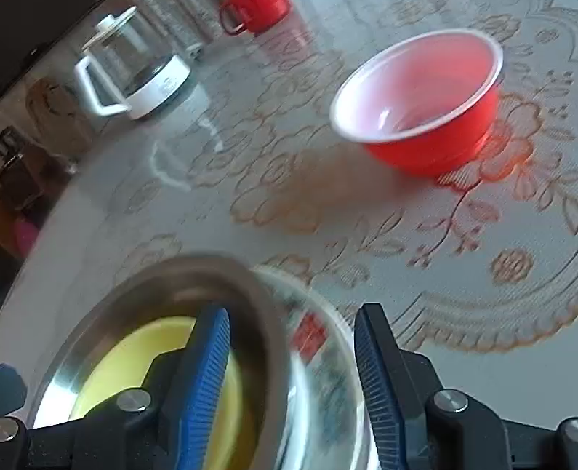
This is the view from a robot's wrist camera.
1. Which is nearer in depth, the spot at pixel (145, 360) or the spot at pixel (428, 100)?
the spot at pixel (145, 360)
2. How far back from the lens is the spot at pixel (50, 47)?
192.0 cm
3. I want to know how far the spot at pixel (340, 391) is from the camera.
16.6 cm
